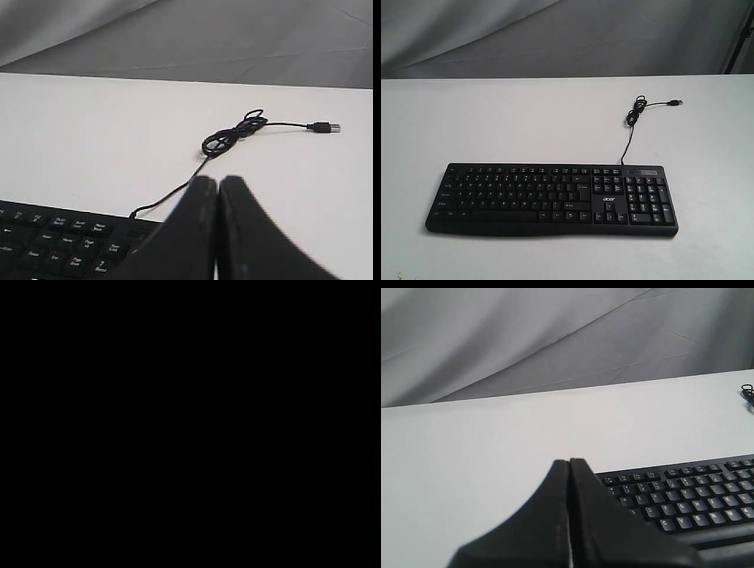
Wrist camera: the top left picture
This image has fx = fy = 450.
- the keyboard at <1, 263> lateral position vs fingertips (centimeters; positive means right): -15.6
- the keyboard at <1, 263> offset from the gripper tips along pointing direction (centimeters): 18.0
